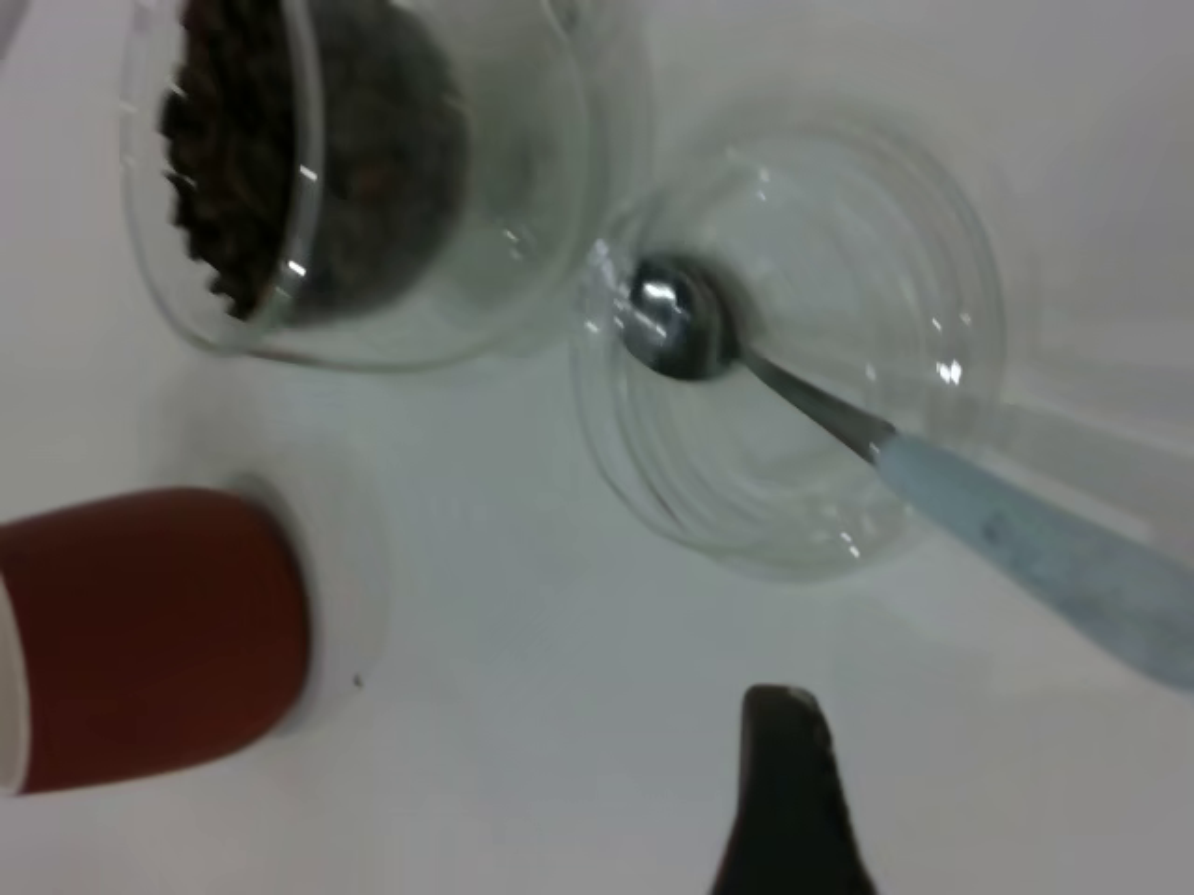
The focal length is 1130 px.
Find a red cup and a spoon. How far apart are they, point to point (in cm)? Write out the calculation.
Red cup: pixel (155, 638), depth ≈ 33.4 cm
Spoon: pixel (685, 325), depth ≈ 23.4 cm
Gap across the image ≈ 16.7 cm
Depth gap = 33.4 − 23.4 = 10.0 cm
Total distance = √(gap across the image² + depth gap²) = √(16.7² + 10.0²) = 19.5 cm
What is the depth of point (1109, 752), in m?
0.187
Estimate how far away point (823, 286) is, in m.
0.219
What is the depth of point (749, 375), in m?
0.234
